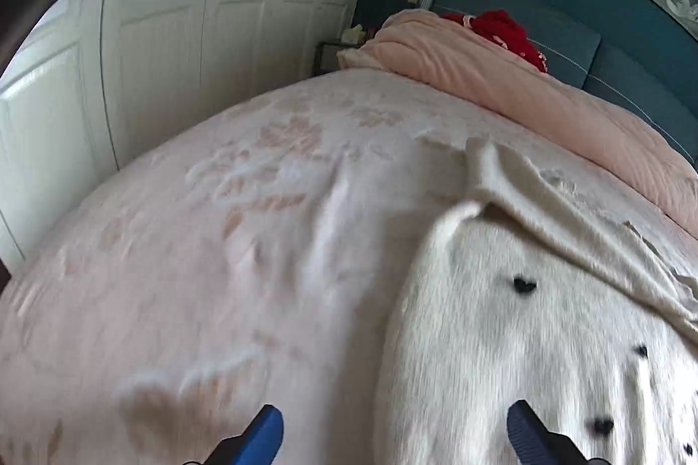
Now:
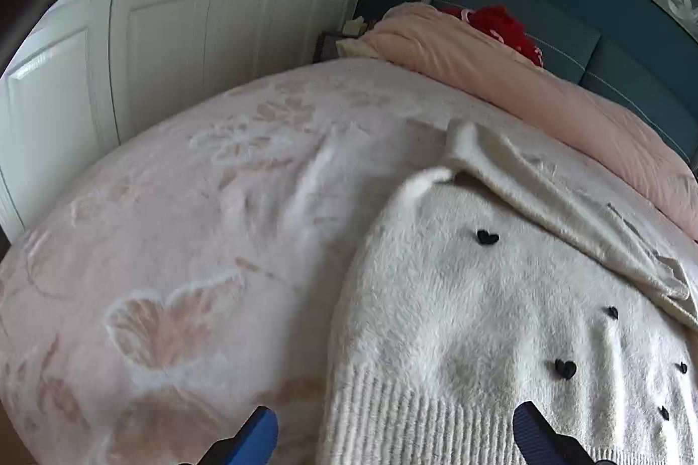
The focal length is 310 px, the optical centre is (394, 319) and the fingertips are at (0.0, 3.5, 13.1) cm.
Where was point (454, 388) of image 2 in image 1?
out of view
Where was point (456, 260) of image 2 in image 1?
[496, 318]
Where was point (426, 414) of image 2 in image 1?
out of view
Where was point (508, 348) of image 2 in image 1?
[552, 417]
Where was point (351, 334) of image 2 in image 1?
[399, 432]
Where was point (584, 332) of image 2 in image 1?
[619, 379]
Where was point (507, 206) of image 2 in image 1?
[538, 241]
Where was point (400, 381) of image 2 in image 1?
out of view
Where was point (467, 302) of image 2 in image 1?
[510, 368]
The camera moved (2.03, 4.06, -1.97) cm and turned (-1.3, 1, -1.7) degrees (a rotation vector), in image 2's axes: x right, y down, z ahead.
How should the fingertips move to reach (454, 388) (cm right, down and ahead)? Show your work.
In image 1: out of view, so can't triangulate
Depth ≈ 16.3 cm
Right of the camera = (x − centre x) × depth / focal length = (454 − 394) × 16.3 / 310 = 3.2 cm
Down from the camera = (y − centre y) × depth / focal length = (388 − 319) × 16.3 / 310 = 3.6 cm
Offset = (right, down, depth) − fingertips = (3.2, 3.6, 16.3) − (0.0, 3.5, 13.1) = (3.2, 0.1, 3.2) cm
Would the fingertips close on that exact spot? no
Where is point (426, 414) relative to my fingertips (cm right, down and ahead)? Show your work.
In image 1: out of view, so can't triangulate
Depth ≈ 14.9 cm
Right of the camera = (x − centre x) × depth / focal length = (426 − 394) × 14.9 / 310 = 1.5 cm
Down from the camera = (y − centre y) × depth / focal length = (414 − 319) × 14.9 / 310 = 4.6 cm
Offset = (right, down, depth) − fingertips = (1.5, 4.6, 14.9) − (0.0, 3.5, 13.1) = (1.5, 1.1, 1.8) cm
Would the fingertips close on that exact spot? maybe
